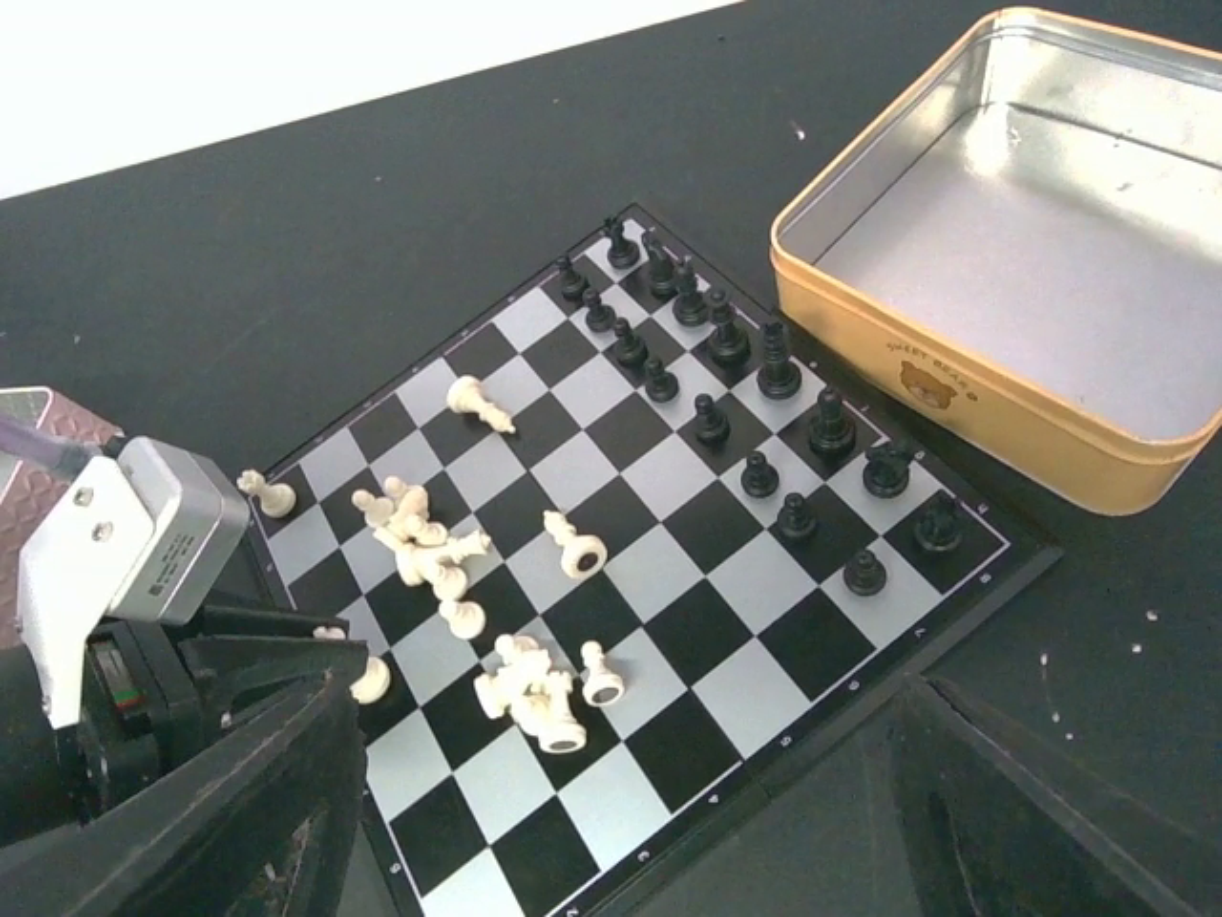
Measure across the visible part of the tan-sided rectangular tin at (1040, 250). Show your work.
Real span ≈ 19.2 cm
Opposite edges: (939, 420), (1166, 42)
Span in the image = √((1166 - 939)² + (420 - 42)²) = 441 px
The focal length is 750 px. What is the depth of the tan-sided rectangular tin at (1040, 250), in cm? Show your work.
Distance = focal length · real span / span in the image = 750 · 19.2 / 441 = 32.7 cm
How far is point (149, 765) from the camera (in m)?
0.20
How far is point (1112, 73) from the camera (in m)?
0.34
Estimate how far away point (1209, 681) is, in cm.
25.3
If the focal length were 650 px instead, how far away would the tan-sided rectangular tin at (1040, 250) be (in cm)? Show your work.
Distance = focal length · real span / span in the image = 650 · 19.2 / 441 = 28.3 cm
